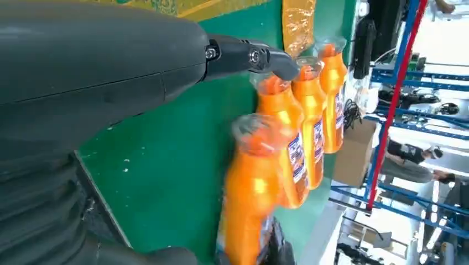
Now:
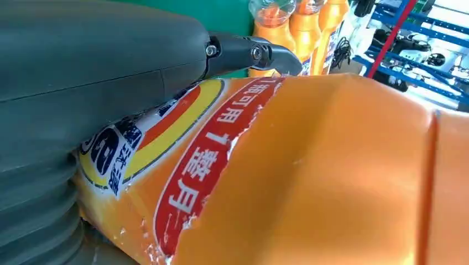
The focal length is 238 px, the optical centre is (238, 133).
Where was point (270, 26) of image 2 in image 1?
[273, 93]
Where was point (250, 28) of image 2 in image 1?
[254, 99]
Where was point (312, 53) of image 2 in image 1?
[321, 115]
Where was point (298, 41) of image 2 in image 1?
[305, 105]
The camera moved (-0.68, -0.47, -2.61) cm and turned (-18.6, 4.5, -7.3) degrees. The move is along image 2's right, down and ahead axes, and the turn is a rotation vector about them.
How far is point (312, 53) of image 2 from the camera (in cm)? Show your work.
Match in image 1: (321, 115)
Lens distortion: small
Corrected for the turn = (321, 115) rotated by (18.6, -4.5, 7.3) degrees = (312, 45)
Disparity in y = 45 - 53 = -8 px, too small to triangulate
Depth by eye ≈ 46.3 cm
